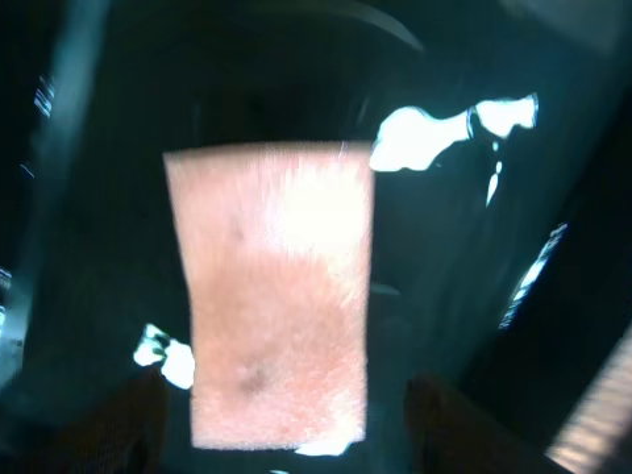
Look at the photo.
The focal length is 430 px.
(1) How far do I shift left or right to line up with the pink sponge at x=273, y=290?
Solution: left: 0.3cm
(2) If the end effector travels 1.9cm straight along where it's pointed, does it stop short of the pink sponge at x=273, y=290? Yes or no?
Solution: yes
